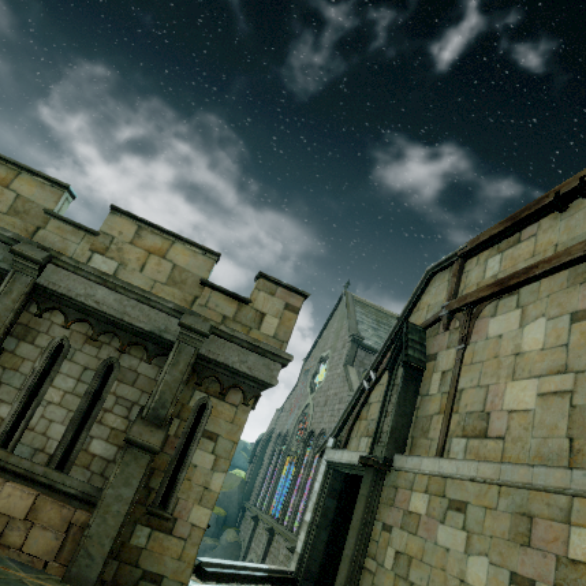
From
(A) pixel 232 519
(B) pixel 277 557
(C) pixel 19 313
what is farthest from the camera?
(A) pixel 232 519

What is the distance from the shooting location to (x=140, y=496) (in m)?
7.92

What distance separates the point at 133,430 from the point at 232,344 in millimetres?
2568

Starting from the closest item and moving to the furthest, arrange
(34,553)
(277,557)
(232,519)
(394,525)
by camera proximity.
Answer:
(34,553) → (394,525) → (277,557) → (232,519)

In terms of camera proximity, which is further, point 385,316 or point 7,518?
point 385,316

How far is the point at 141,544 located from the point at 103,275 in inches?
202

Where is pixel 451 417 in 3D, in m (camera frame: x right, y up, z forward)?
(3.49, -2.81, 10.10)

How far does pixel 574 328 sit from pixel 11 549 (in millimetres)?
10303

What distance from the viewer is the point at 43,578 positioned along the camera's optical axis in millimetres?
6584

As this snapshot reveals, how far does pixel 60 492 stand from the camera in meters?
7.49

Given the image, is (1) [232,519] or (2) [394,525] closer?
(2) [394,525]

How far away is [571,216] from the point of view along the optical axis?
943cm

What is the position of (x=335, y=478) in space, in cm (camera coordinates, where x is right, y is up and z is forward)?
(134, -622, 1466)

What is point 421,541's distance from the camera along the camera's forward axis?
8733 mm

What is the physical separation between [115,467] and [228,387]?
261 cm

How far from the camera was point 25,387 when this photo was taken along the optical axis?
308 inches

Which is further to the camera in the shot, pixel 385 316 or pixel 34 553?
pixel 385 316

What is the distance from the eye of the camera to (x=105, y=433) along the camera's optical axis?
26.3 feet

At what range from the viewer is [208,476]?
839 cm

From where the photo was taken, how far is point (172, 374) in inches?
334

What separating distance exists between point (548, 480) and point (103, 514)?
7.14 meters

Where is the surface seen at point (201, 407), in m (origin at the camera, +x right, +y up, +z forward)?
(-2.56, -3.17, 11.78)

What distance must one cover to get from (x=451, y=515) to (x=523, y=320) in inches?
162
